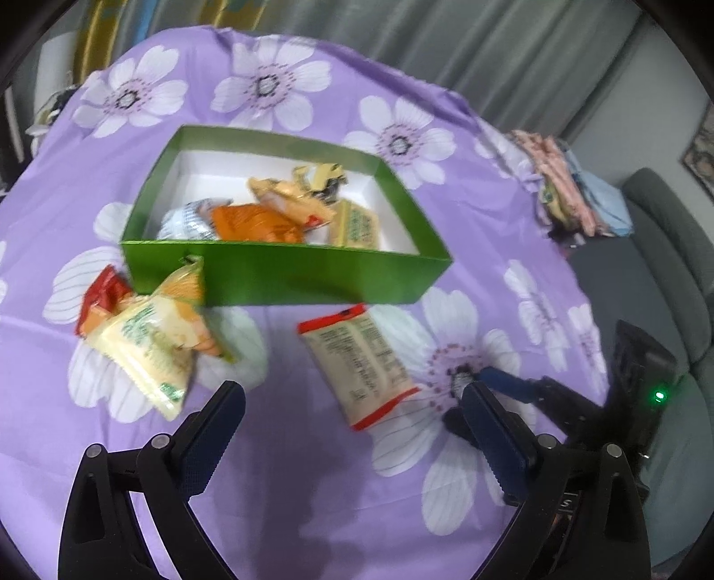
- Suppose the green box seen at (204, 162) and a cup placed at the exact middle of the image trade positions. Which way does the cup travel, right or left?
(a) left (b) right
- (a)
- Which image direction, left or right, takes a centred tool toward the green box seen at (204, 162)?
(a) left (b) right
- (a)
